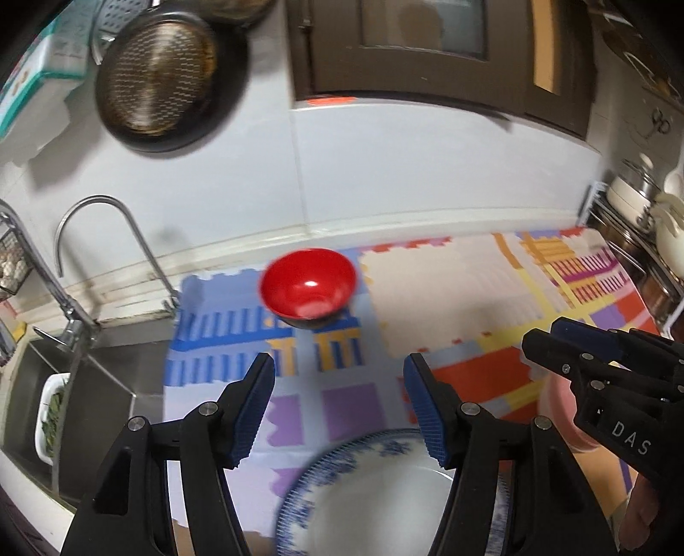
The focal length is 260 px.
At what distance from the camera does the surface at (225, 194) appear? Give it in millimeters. 334 mm
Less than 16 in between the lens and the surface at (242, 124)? yes
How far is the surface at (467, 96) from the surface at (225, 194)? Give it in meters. 0.378 m
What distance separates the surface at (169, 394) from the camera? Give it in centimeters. 26.8 cm
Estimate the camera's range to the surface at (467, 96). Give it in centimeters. 26.7 cm
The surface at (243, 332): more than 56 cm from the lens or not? no
